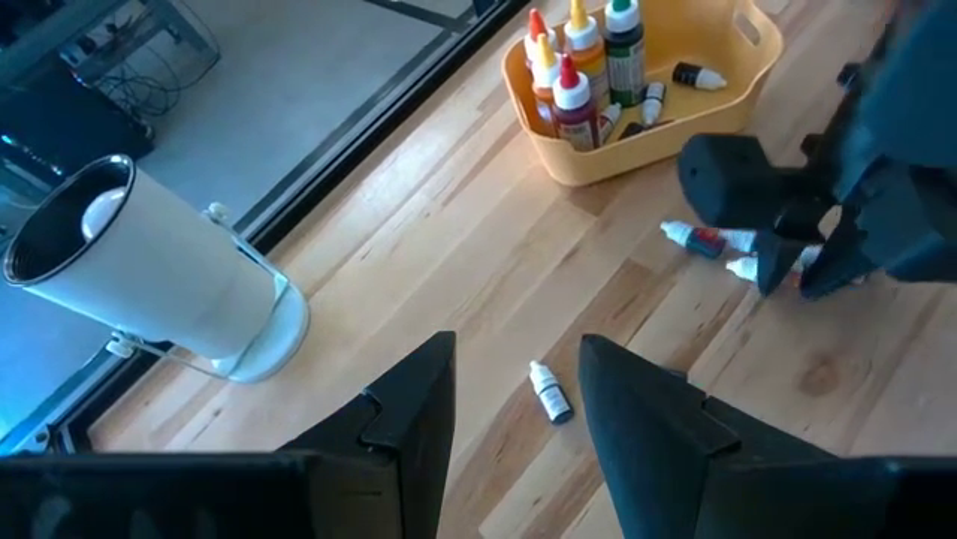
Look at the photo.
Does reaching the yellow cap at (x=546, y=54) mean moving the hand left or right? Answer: From what I can see, right.
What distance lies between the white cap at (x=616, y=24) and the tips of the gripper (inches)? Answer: roughly 15 inches
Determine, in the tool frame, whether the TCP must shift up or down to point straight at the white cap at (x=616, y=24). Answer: Go up.
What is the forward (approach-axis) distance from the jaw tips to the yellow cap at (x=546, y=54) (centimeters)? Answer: Still 33 centimeters.
